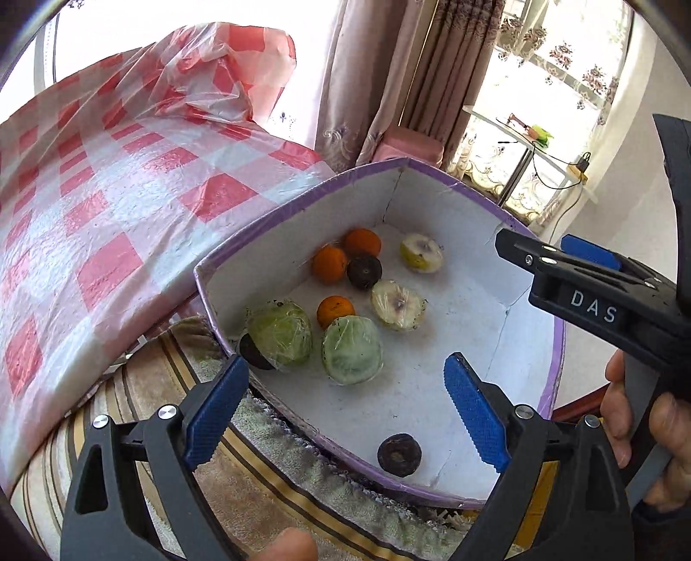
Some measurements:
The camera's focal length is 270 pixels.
Input: Can you tell how far the white box at pixel <510, 328> is from the camera? Reply in plain English.
Output: Roughly 30.2 cm.
Input: Can you tell how far the point at <446, 160> is from the camera? Reply in plain English.
Output: Roughly 133.8 cm.
Input: Can you tell how far the dark fruit at pixel <365, 272> is from the camera? Reply in plain English.
Output: Roughly 29.8 cm.
Input: Can you tell how far the point at <400, 155> is from the camera? Reply in plain English.
Output: Roughly 99.8 cm.
